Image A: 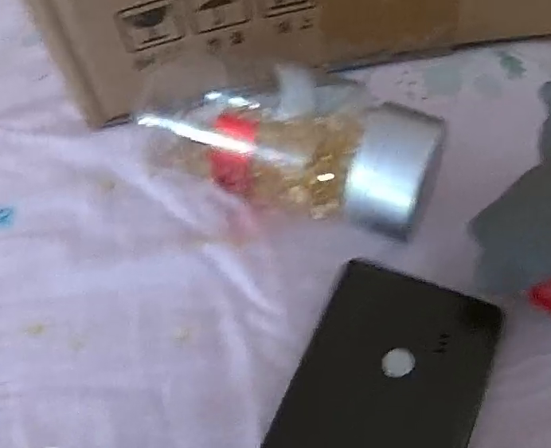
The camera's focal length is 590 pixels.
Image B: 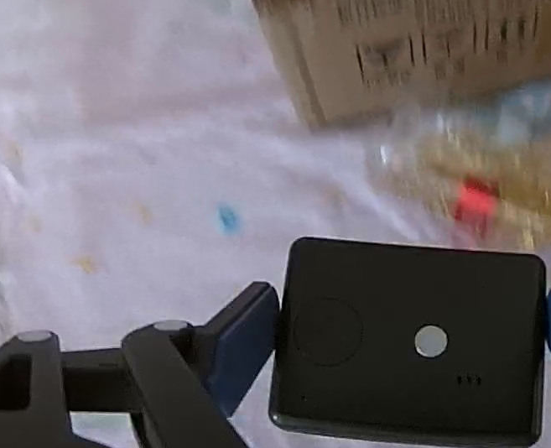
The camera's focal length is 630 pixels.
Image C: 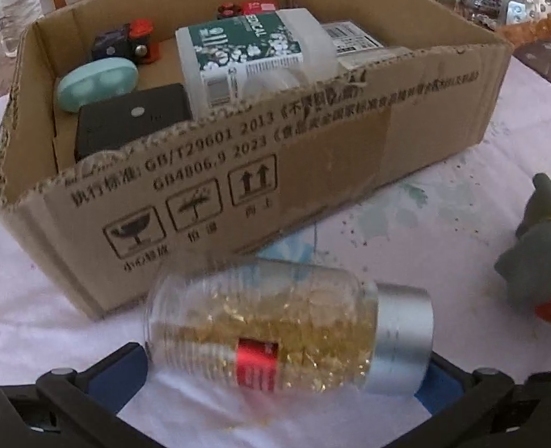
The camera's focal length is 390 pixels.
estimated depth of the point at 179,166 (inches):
4.8
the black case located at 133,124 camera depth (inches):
7.9
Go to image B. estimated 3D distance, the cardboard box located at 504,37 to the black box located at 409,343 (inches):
5.2
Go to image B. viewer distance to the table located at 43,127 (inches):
11.4
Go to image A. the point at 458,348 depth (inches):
6.1
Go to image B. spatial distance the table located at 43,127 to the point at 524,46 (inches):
8.7
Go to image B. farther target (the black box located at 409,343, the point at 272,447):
point at 272,447
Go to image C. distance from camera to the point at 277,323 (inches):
4.5
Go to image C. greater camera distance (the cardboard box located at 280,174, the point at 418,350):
cardboard box located at 280,174
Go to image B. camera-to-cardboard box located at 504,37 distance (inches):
8.3
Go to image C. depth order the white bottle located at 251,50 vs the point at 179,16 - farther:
point at 179,16
